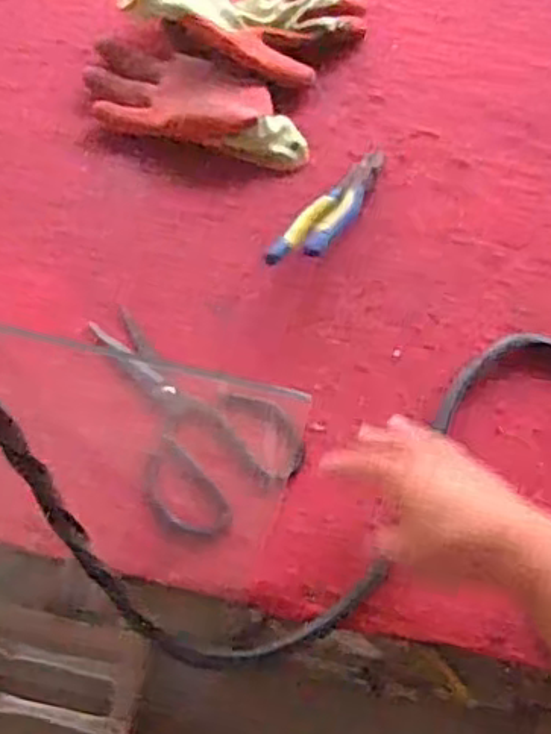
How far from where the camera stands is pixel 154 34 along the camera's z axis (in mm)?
896

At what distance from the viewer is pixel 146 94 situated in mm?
850

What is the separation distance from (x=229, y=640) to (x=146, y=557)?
0.102 meters

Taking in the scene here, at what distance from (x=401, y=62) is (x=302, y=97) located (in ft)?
0.358

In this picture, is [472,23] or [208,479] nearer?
[208,479]

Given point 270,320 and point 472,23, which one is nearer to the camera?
point 270,320

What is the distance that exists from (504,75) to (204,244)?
359mm

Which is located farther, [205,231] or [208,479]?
[205,231]

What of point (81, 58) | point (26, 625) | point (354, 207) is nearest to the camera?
point (354, 207)

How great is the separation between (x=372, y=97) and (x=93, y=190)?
0.292m

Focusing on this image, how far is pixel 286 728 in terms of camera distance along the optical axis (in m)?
1.393

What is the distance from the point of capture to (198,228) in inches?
32.37

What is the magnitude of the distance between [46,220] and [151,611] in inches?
15.08

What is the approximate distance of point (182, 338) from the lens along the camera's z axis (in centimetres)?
78.2

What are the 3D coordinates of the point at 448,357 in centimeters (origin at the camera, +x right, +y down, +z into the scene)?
(15.4, -0.7, 78.6)

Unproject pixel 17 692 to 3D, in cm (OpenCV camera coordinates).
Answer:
(-43.2, 54.4, 134.8)

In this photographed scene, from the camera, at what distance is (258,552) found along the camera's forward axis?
2.354 feet

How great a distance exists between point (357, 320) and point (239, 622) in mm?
292

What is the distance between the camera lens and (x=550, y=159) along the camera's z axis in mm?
884

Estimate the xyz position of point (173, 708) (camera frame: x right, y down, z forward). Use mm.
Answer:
(-175, 589, 1403)

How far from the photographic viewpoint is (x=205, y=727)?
1.403 m

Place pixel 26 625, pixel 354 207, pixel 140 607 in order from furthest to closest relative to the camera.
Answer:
pixel 26 625 → pixel 354 207 → pixel 140 607

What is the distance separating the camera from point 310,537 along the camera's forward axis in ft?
2.365
